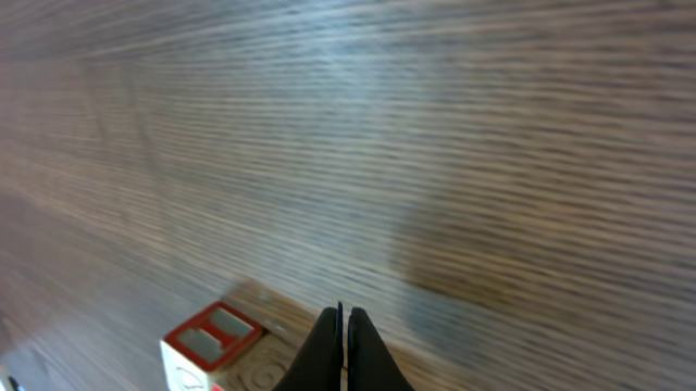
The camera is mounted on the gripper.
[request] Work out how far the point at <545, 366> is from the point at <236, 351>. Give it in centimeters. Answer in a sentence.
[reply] The actual distance between the point at <545, 366> and the point at <236, 351> is close to 10.7 cm.
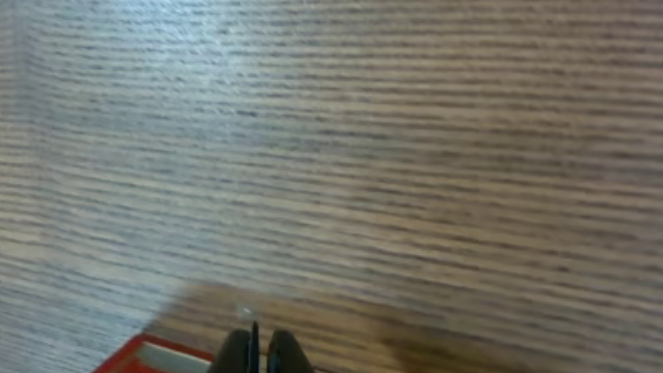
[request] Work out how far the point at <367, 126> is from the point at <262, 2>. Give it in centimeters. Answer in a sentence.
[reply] The actual distance between the point at <367, 126> and the point at <262, 2> is close to 3.5 cm.
